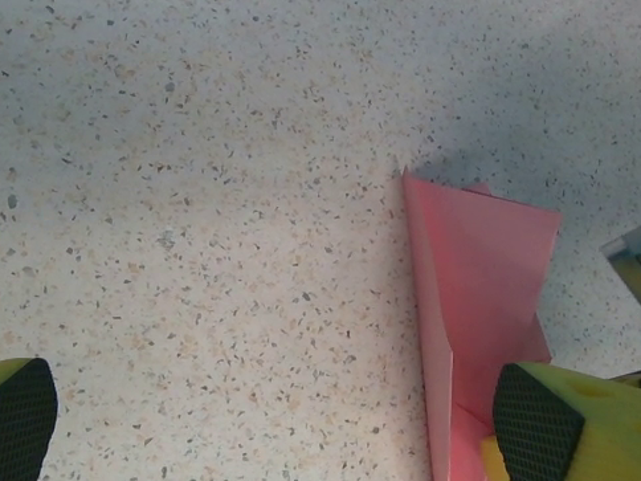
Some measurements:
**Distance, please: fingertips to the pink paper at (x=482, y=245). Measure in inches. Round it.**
8

